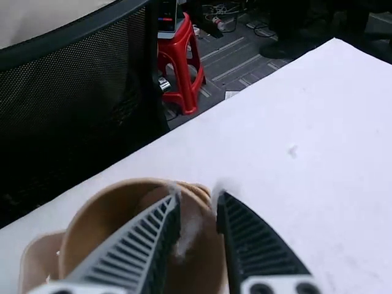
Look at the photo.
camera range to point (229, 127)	40.5 cm.
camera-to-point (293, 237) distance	31.9 cm.
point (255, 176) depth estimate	36.1 cm.
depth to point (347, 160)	36.5 cm.
